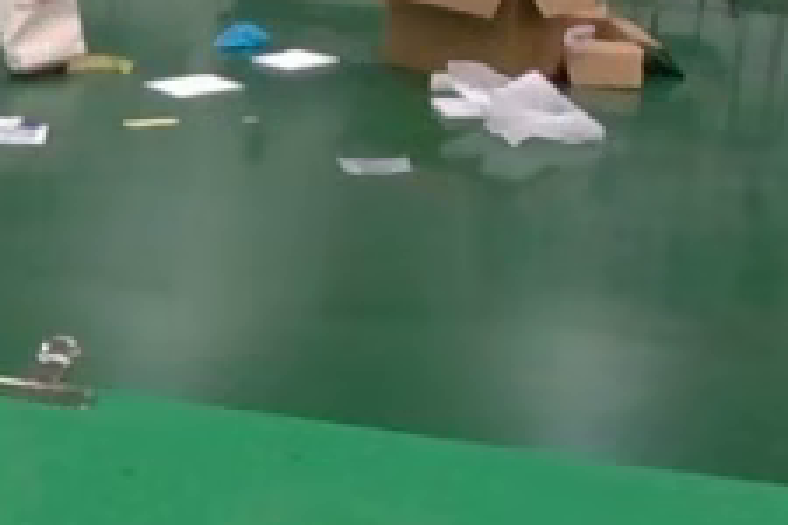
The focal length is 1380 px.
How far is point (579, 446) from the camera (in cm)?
229.9
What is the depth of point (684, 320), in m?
2.79
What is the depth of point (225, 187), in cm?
331.1
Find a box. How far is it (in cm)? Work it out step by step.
Position in the image: (450, 12)
Edges: (387, 7), (569, 24)
Size in pixels = √((569 - 387)² + (24 - 7)²) = 183 px
Physical size ≈ 57.2 cm
Distance = focal length · physical size / size in pixels = 1380 · 57.2 / 183 = 431.3 cm
